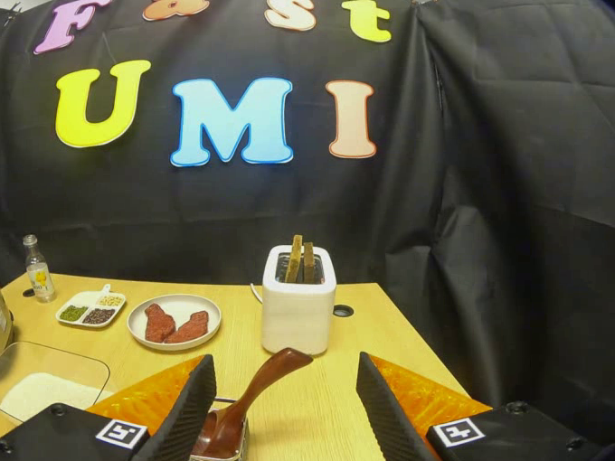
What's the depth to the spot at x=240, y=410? 23.9 cm.
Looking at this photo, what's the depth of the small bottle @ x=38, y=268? 48.3 cm.
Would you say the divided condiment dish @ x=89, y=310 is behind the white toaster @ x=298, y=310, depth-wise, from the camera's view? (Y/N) Y.
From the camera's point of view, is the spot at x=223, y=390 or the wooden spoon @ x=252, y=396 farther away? The spot at x=223, y=390.
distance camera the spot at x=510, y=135 62.9 cm.
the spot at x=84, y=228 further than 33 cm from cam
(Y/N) Y.
